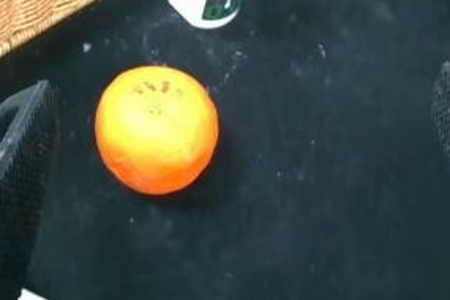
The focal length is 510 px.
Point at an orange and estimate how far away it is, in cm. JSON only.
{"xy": [155, 125], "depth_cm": 27.3}
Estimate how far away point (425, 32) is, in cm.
42.3
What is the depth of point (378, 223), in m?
0.338
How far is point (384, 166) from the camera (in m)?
0.359
